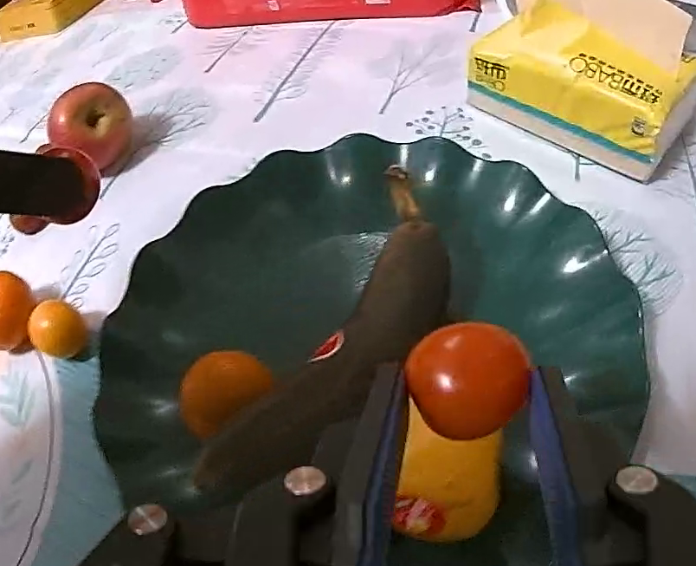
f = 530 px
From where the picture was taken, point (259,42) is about 17 inches away.
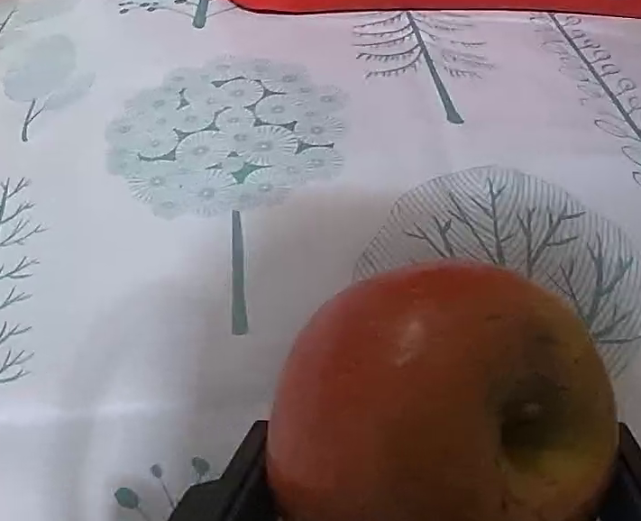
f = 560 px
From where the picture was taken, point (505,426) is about 3 inches away.
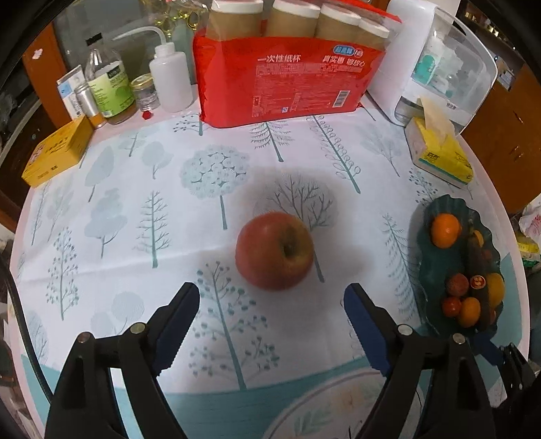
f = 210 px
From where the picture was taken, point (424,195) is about 10 inches away.
